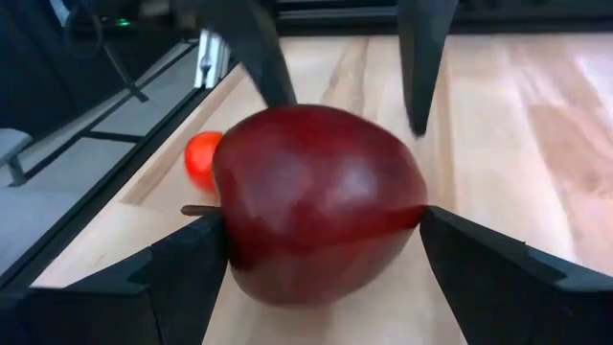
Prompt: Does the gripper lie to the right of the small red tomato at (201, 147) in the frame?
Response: yes

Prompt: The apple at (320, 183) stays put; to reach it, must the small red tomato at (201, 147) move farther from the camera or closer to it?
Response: closer

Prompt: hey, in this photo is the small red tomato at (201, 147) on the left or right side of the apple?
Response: left

